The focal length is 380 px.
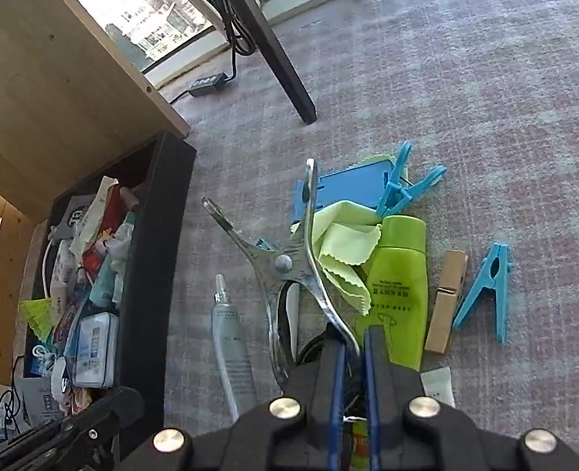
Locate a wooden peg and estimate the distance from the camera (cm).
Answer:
(446, 302), 19.2 cm

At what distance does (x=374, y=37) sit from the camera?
313 mm

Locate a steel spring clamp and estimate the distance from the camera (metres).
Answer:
(286,262), 0.137 metres

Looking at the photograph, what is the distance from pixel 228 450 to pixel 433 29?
0.336 m

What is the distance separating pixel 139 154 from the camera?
1.298 ft

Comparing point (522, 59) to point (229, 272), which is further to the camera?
point (229, 272)

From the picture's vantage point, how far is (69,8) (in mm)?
285

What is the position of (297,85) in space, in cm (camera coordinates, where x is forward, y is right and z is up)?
(30.2, 0.3, 12.6)

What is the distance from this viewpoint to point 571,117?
0.188 meters

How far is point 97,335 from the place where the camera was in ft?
1.010

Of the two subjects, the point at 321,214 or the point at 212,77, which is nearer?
the point at 321,214

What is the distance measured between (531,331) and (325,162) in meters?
0.193

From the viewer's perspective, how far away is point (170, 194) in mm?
362

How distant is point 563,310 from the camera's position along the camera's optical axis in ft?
0.528

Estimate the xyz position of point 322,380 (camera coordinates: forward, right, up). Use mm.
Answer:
(91, 8, -37)

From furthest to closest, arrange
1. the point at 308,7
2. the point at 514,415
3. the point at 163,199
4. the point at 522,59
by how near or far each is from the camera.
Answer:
1. the point at 308,7
2. the point at 163,199
3. the point at 522,59
4. the point at 514,415

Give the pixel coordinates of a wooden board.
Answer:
(34,72)

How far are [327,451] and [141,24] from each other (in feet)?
1.853

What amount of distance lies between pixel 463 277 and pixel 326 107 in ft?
0.620

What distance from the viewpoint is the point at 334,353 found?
0.344 ft

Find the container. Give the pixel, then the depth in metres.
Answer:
(151, 256), 0.333 metres

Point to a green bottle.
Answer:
(400, 287)
